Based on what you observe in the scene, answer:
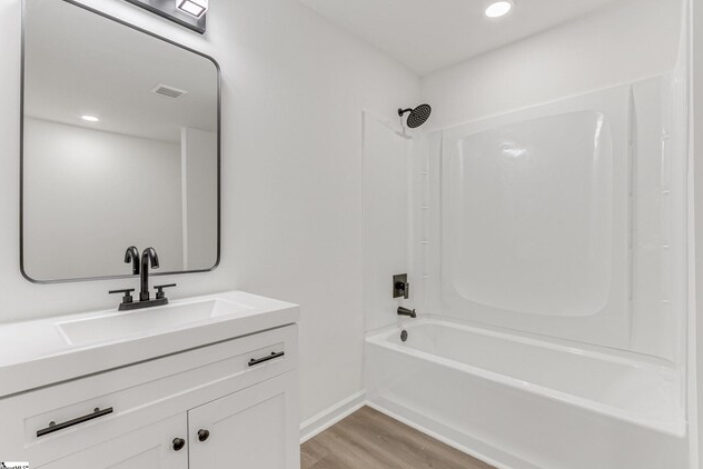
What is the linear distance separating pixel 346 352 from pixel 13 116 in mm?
2004

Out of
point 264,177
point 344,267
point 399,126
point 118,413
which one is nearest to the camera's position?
point 118,413

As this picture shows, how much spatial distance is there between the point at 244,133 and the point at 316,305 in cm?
107

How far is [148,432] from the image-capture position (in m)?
0.94

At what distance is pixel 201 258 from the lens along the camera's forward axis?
1559mm

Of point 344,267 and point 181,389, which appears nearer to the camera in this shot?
point 181,389

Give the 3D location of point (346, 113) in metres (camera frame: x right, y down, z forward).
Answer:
(-0.03, -0.82, 2.29)

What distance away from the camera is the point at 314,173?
207 centimetres

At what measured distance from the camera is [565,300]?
218 cm

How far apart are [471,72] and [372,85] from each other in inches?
32.1

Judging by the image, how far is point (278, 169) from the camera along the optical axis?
1.88 meters

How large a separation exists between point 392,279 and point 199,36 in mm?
1987

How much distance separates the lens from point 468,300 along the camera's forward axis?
8.62 feet

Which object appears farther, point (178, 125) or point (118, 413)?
point (178, 125)

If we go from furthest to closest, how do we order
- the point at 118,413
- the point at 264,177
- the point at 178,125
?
1. the point at 264,177
2. the point at 178,125
3. the point at 118,413

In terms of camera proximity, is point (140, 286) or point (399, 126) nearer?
point (140, 286)

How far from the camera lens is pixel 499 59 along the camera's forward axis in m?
2.48

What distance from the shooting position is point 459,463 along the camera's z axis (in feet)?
5.85

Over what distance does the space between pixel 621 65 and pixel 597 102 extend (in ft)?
0.76

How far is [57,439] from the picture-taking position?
0.80 m

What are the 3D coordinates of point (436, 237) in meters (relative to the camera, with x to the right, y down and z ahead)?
(0.71, 0.02, 2.82)

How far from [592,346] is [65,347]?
8.40 feet

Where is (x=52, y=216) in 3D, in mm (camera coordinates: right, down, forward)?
(-1064, -65, 1206)
